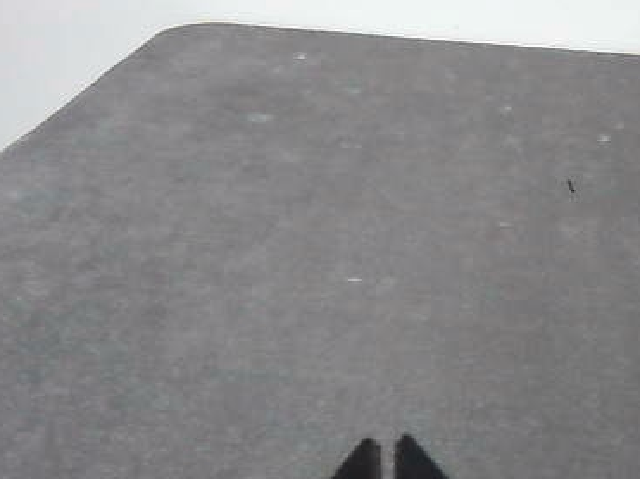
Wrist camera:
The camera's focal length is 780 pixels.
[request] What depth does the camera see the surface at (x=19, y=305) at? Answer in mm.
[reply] about 357 millimeters
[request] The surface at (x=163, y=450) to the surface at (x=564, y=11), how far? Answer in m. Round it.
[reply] about 0.54 meters
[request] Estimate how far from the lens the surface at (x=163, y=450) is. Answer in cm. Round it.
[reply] about 28 centimeters
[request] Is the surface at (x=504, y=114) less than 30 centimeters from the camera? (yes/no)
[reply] no
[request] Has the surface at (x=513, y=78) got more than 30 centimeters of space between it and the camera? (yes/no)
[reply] yes
